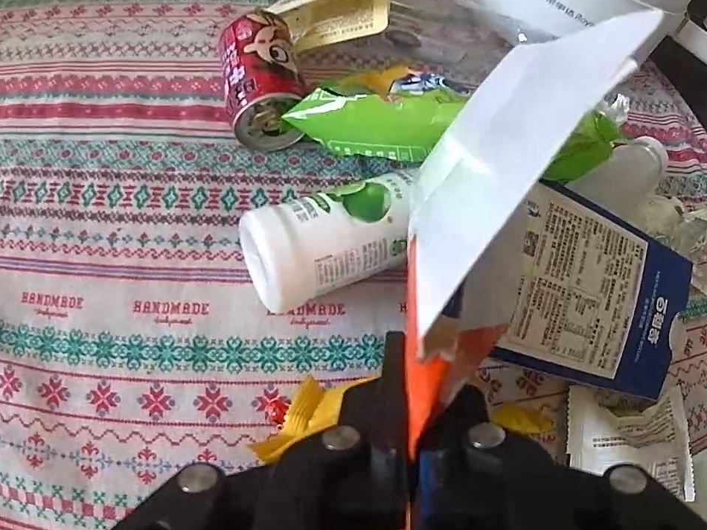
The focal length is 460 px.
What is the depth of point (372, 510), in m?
0.07
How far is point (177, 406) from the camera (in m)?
0.18
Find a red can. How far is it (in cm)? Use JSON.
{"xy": [256, 77], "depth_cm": 23.4}
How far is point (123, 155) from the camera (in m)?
0.23
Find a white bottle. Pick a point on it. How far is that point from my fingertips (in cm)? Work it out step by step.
Where the fingertips would meet: pixel (411, 351), depth ≈ 13.1 cm
White bottle: pixel (321, 240), depth ≈ 19.8 cm
Forward = object depth - fingertip depth = 19.8 - 13.1 = 6.7 cm
Right of the fingertips ≈ -4.0 cm
Down from the fingertips ≈ -3.1 cm
Distance = √(forward² + right² + down²) = √(6.7² + (-4.0)² + (-3.1)²) = 8.4 cm
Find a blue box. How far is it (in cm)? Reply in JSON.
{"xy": [603, 284], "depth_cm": 22.0}
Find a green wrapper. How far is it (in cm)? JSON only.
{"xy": [373, 120], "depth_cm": 22.0}
